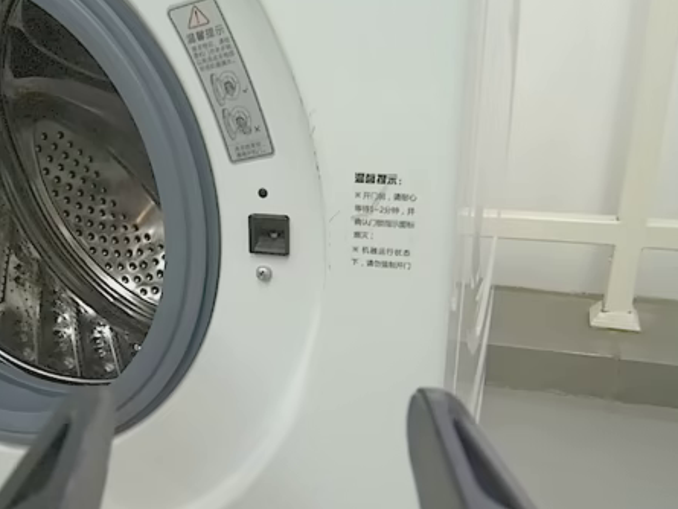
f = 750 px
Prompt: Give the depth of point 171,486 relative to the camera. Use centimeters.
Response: 46.4

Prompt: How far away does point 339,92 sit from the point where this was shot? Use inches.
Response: 13.8

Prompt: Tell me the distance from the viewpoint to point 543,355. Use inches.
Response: 47.1

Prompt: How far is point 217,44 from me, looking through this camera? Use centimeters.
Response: 37.7

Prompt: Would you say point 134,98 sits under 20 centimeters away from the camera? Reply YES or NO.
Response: NO

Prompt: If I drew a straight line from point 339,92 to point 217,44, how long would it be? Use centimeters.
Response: 7.2

